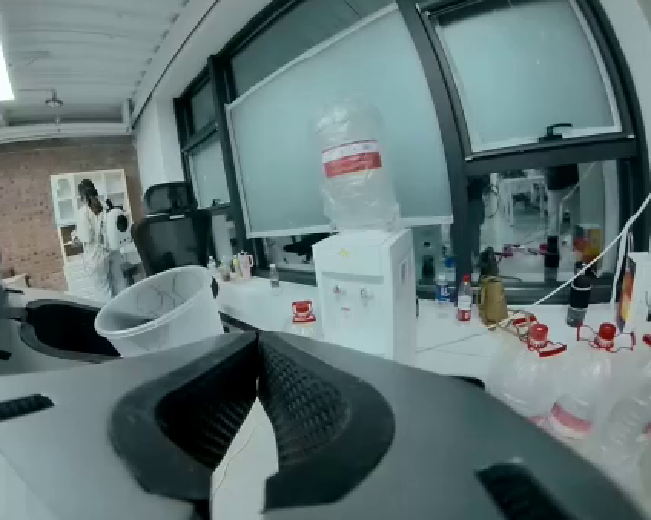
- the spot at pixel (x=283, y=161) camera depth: 62 inches
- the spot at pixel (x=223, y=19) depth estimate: 43 inches
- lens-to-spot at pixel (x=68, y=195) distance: 64 inches
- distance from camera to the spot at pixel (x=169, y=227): 44 inches
